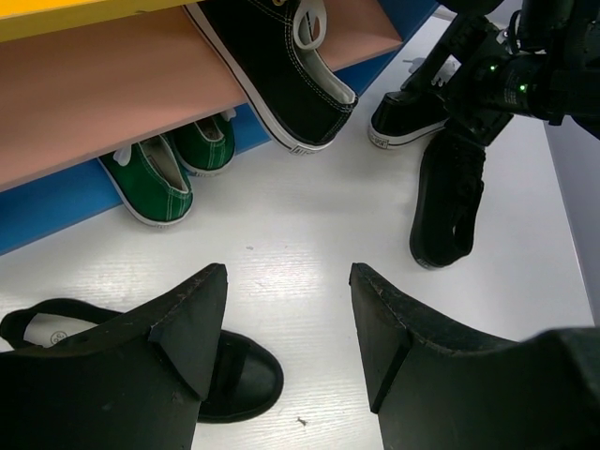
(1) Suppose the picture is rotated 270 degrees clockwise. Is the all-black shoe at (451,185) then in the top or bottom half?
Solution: top
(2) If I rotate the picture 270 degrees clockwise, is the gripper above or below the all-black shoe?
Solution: below
